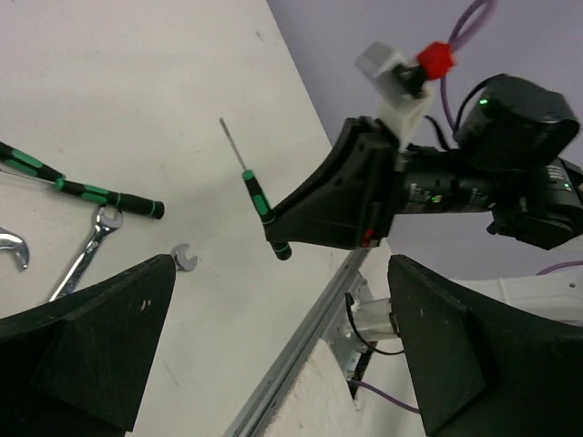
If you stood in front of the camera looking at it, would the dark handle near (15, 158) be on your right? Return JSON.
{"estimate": "yes"}
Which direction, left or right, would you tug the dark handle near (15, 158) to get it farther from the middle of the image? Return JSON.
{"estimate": "left"}
